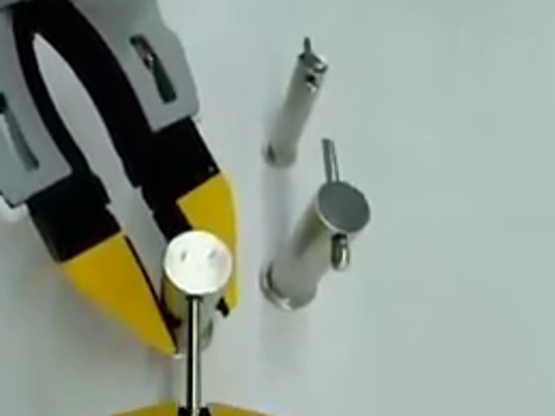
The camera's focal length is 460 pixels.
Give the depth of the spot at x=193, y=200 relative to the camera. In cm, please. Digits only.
14.7

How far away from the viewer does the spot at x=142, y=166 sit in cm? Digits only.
14.3

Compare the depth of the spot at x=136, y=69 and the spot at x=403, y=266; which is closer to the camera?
spot at x=136, y=69

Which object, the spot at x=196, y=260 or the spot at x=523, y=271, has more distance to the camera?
spot at x=523, y=271

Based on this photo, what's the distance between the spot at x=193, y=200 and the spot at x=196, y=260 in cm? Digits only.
3.0

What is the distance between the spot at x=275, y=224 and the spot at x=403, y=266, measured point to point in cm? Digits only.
6.9

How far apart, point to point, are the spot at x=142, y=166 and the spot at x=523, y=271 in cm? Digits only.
22.4

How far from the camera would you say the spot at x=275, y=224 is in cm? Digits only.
21.3

